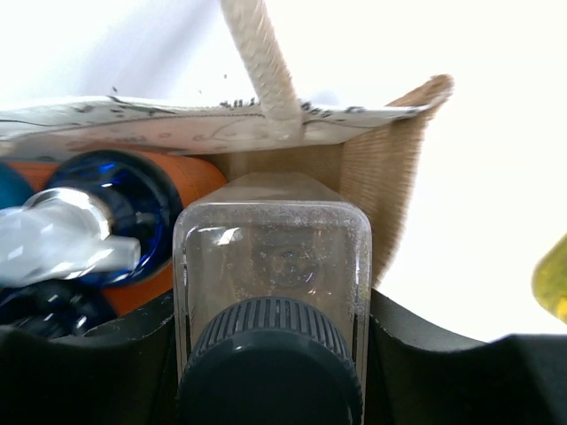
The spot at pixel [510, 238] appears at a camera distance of 270 mm.
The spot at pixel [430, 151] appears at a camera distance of 262 mm.
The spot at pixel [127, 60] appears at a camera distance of 255 mm.
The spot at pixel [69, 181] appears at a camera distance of 122 mm.
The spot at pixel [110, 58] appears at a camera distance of 254 mm.
